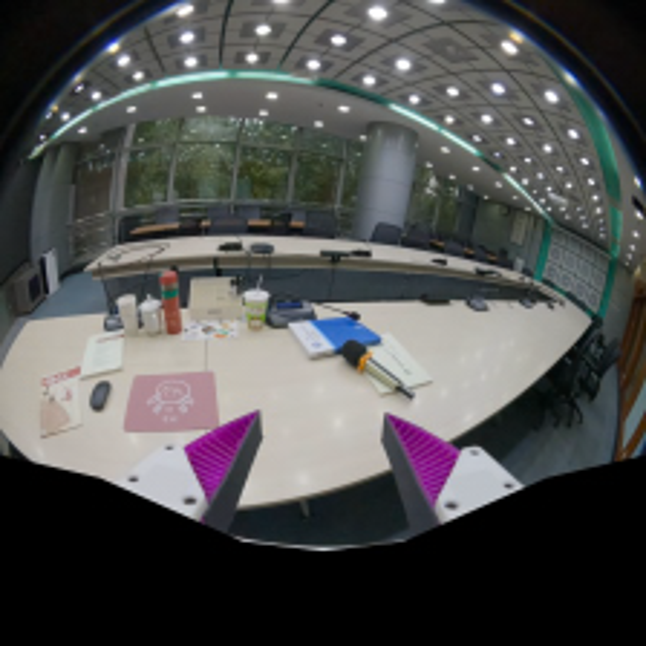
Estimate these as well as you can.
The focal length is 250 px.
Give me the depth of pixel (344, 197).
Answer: 19.0 ft
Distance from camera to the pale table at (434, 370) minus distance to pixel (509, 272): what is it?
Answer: -10.7 ft
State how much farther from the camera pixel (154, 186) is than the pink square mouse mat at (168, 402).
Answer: 10.5 ft
